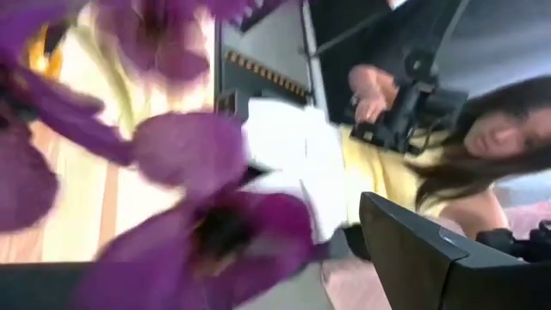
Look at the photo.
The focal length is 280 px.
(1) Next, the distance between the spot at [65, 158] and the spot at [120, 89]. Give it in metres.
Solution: 0.105 metres
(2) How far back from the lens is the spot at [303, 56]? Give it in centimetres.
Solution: 222.4 centimetres
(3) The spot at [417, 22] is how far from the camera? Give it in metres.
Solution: 1.822 metres
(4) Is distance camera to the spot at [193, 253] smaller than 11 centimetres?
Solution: yes
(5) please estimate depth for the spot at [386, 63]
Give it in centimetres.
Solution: 192.7 centimetres
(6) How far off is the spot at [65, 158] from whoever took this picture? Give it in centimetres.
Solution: 27.8 centimetres
